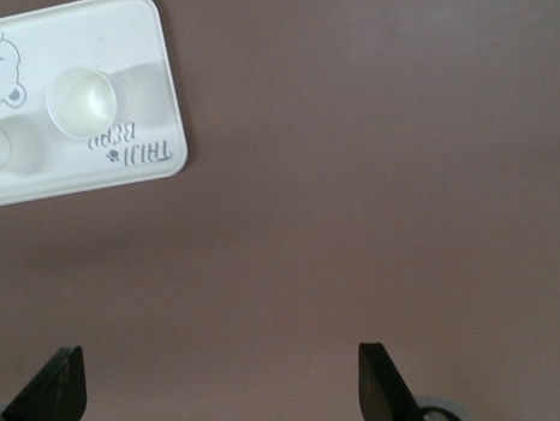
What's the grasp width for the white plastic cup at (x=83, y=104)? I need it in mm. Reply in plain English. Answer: Width-wise, the white plastic cup at (x=83, y=104) comes in at 77 mm.
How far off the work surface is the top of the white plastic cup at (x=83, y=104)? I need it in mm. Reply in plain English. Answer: Measured up from the work surface, the highest point of the white plastic cup at (x=83, y=104) is at 68 mm.
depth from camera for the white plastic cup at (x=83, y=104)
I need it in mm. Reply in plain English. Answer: The white plastic cup at (x=83, y=104) sits 534 mm from the camera.
